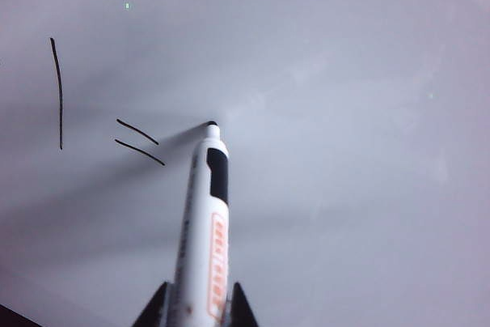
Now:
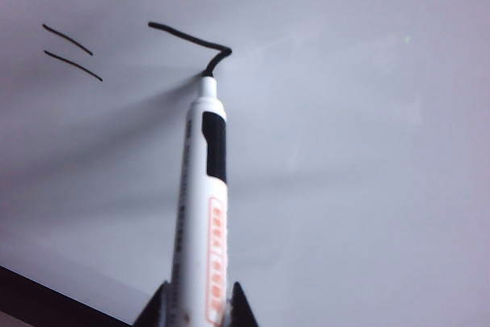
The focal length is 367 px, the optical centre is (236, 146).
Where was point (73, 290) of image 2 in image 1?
out of view
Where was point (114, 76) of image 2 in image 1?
[175, 162]
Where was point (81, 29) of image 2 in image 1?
[151, 125]
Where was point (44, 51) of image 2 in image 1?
[115, 140]
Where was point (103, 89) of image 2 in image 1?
[164, 172]
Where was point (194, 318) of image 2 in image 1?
moved
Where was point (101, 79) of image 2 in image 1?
[163, 164]
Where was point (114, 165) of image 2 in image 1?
[165, 236]
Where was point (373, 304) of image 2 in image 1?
out of view
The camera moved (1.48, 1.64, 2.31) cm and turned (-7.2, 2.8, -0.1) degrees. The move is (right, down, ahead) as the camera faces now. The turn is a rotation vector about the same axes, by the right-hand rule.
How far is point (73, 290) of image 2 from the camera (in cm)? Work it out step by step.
In image 1: out of view, so can't triangulate
Depth ≈ 36.8 cm
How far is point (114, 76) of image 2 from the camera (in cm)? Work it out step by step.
In image 1: (175, 162)
Lens distortion: small
Corrected for the turn = (175, 162) rotated by (7.2, -2.8, 0.1) degrees = (156, 116)
Parallax in x = 156 − 114 = 42 px
Pixels from centre = 156 − 236 = -80 px
Depth = (focal length × move right − pixels from centre × move ahead) / parallax = (367 × 1.48 − (-80) × 2.31) / 42 = (543.16 − (-184.8)) / 42 = 727.96 / 42 = 17.3 cm
